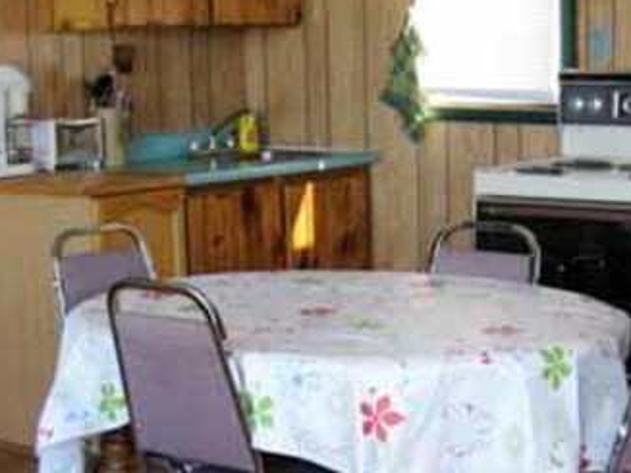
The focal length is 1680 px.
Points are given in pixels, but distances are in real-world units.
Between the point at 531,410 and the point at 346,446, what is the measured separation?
35 centimetres

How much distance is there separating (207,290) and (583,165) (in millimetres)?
1963

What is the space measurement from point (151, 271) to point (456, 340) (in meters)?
1.14

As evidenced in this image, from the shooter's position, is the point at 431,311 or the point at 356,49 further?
the point at 356,49

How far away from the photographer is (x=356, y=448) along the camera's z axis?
10.1 ft

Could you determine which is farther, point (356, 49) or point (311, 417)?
point (356, 49)

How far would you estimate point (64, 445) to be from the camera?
356cm

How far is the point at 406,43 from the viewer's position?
20.0ft

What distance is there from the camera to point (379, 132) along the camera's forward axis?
6.26 m

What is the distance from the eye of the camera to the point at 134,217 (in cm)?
525

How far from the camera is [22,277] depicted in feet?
17.5

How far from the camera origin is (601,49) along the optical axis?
5660 mm

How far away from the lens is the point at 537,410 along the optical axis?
307 cm

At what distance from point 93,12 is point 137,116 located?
0.64 metres

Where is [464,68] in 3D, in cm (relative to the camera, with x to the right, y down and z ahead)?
(54, -60, 609)

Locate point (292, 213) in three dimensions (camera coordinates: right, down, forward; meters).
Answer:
(-0.08, -0.08, 5.90)

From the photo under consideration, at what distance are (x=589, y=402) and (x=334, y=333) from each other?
0.52m

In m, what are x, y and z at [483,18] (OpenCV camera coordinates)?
(0.60, -0.78, 6.02)

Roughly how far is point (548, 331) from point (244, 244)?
98.2 inches

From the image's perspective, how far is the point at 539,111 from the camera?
582 centimetres

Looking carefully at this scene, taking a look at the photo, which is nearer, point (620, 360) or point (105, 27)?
point (620, 360)
